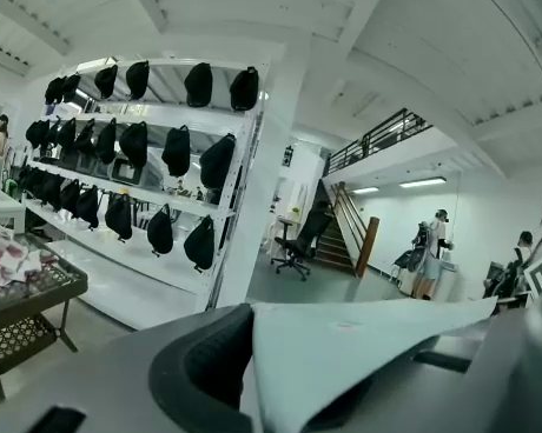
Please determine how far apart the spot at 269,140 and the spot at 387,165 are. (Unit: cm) about 326.9 cm
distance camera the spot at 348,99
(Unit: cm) about 549.2 cm
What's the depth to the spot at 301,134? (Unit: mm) about 7042 mm
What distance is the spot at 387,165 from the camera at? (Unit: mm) about 3416 mm
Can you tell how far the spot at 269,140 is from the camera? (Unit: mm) about 1320 mm
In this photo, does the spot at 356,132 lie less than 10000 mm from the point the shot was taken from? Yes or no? yes
